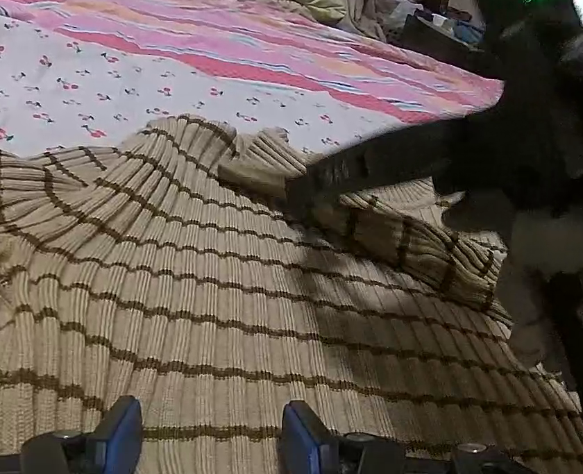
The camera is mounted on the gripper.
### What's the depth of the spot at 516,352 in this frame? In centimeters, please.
19 cm

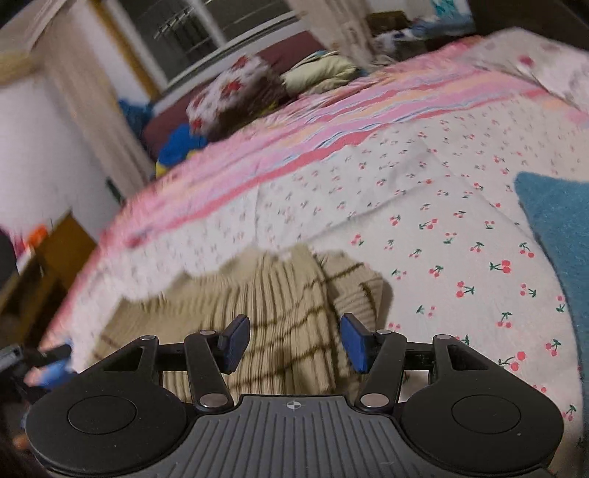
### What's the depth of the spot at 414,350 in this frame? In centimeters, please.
8 cm

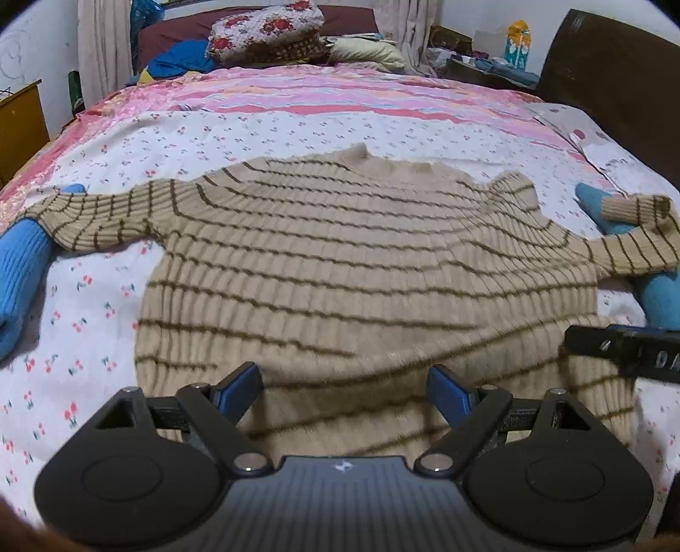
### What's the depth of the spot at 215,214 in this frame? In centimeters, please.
26 cm

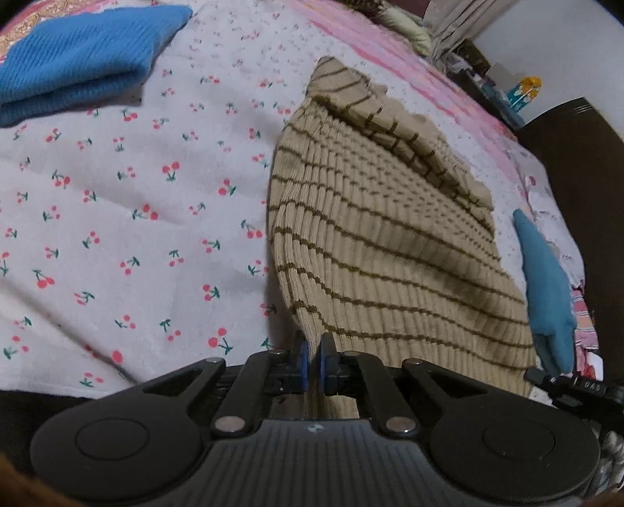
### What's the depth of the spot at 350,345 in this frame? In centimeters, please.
20 cm

